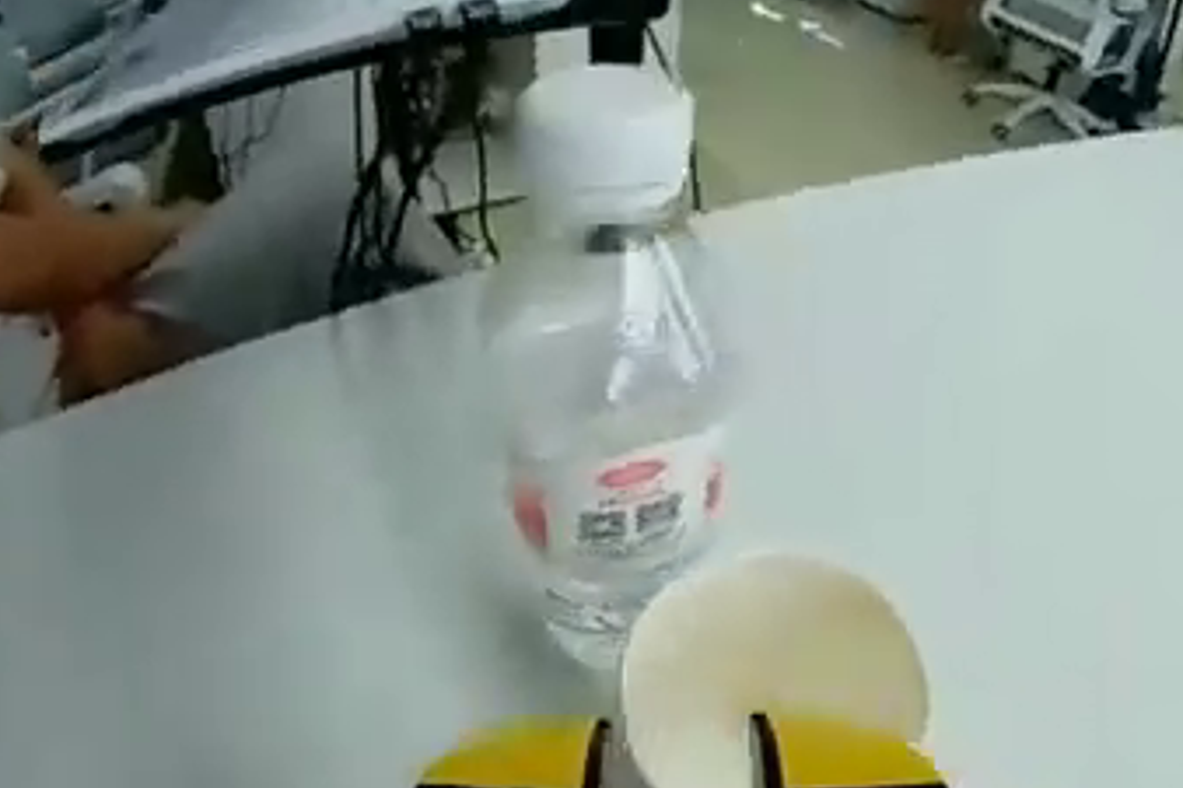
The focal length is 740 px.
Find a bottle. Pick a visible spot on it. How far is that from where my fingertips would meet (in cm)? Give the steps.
Where the fingertips would meet: pixel (718, 687), depth ≈ 12.8 cm
Bottle: pixel (607, 362), depth ≈ 14.1 cm
Ahead = object depth - fingertip depth = 14.1 - 12.8 = 1.3 cm
Right of the fingertips ≈ -2.1 cm
Down from the fingertips ≈ -6.0 cm
Straight-line distance = sqrt(ahead^2 + right^2 + down^2) = sqrt(1.3^2 + (-2.1)^2 + (-6.0)^2) = 6.5 cm
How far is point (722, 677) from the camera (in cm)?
14.8
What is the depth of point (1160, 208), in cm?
49.1
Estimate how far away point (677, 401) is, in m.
0.150
